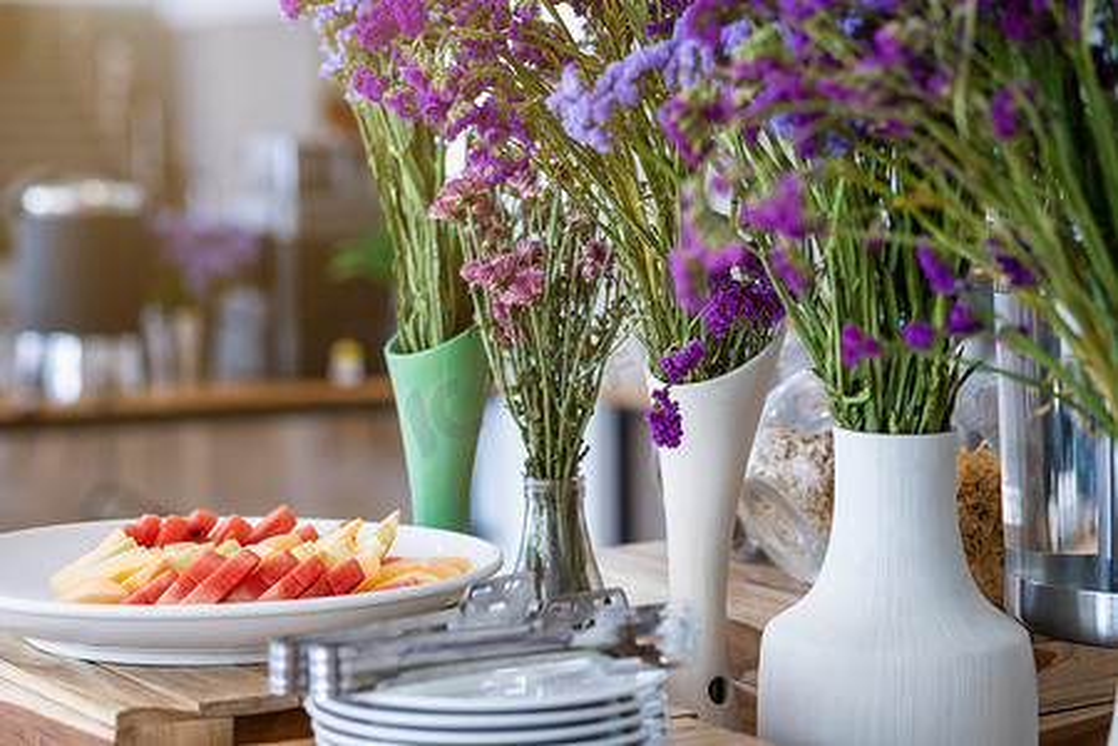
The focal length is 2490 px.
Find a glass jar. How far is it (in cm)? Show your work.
Location: (791, 478)
Edges: (788, 573), (801, 371)
Span in the image = sqrt((801 - 788)^2 + (573 - 371)^2) = 202 px
Physical span: about 16.4 cm
Depth = focal length * physical span / span in the image = 2490 * 16.4 / 202 = 202.2 cm
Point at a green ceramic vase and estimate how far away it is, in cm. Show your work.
Location: (440, 423)
Edges: (440, 346), (440, 528)
Span in the image = 528 - 346 = 182 px
Physical span: about 15.3 cm
Depth = focal length * physical span / span in the image = 2490 * 15.3 / 182 = 209.3 cm
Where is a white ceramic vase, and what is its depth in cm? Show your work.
Location: (709, 520)
Edges: (699, 714), (719, 376)
Span in the image = sqrt((719 - 699)^2 + (714 - 376)^2) = 339 px
Physical span: about 24.2 cm
Depth = focal length * physical span / span in the image = 2490 * 24.2 / 339 = 177.8 cm
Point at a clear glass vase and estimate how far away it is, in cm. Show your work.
Location: (557, 538)
Edges: (547, 481), (565, 593)
Span in the image = sqrt((565 - 547)^2 + (593 - 481)^2) = 113 px
Physical span: about 8.4 cm
Depth = focal length * physical span / span in the image = 2490 * 8.4 / 113 = 185.1 cm
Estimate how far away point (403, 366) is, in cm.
210.0
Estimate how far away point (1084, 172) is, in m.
1.481
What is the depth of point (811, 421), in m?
2.058
